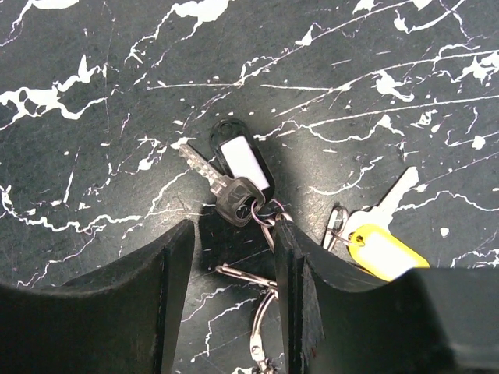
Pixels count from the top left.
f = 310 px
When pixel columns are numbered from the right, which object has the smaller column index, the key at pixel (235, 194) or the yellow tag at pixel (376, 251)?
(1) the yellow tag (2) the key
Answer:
(1)
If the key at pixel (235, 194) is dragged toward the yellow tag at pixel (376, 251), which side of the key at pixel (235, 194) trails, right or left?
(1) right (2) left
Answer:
(2)
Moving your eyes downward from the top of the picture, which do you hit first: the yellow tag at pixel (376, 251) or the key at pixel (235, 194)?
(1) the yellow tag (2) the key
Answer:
(2)
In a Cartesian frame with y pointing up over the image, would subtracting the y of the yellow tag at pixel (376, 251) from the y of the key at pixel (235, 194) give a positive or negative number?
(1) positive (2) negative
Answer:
(1)
